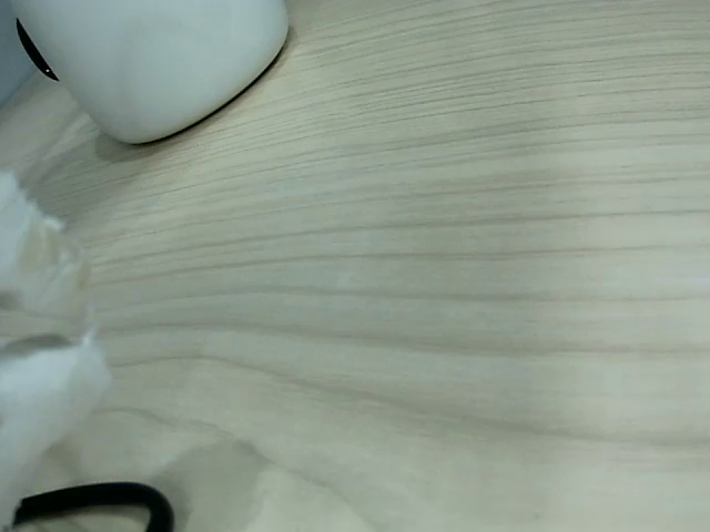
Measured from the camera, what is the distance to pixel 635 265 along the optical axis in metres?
0.088

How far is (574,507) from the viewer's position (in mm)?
70

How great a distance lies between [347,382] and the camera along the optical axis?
0.317 feet

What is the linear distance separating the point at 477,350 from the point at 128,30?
11.9 centimetres

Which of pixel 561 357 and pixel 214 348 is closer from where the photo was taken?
pixel 561 357

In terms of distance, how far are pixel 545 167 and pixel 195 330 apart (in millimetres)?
70

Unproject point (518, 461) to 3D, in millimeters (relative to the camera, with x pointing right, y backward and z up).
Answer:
(16, -78, -22)

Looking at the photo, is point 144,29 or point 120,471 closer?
point 120,471

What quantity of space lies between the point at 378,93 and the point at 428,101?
16mm

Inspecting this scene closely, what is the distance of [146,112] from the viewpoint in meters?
0.166

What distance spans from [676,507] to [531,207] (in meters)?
0.055

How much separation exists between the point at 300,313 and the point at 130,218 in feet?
0.250

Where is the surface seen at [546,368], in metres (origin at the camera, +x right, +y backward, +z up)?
(0.021, -0.084, -0.011)

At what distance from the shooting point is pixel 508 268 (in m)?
0.098

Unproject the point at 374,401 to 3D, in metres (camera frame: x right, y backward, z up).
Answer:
(-0.002, -0.093, -0.017)

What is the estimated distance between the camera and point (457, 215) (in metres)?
0.110

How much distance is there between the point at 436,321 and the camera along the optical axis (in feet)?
0.319

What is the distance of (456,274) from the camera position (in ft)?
0.333

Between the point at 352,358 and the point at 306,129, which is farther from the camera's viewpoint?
the point at 306,129

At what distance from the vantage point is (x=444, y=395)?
0.290ft
